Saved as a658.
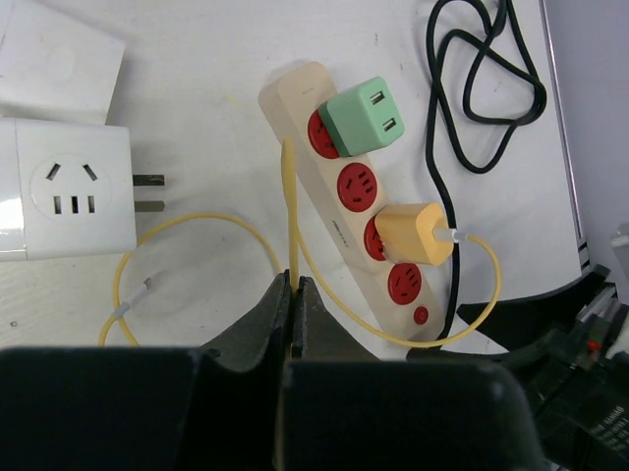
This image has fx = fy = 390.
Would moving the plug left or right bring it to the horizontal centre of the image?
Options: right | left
left
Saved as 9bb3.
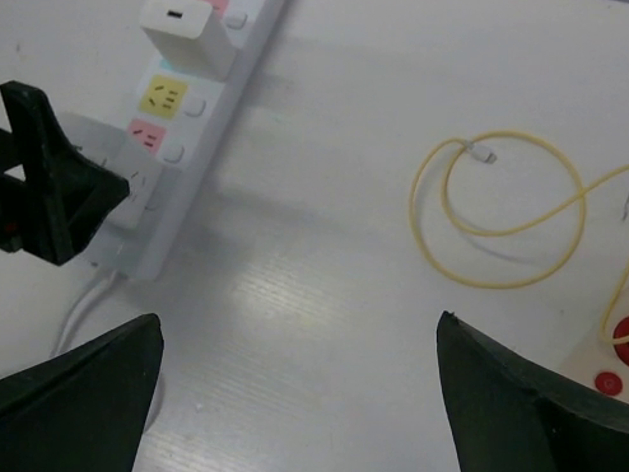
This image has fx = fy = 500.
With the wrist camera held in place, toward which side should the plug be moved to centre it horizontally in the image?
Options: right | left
right
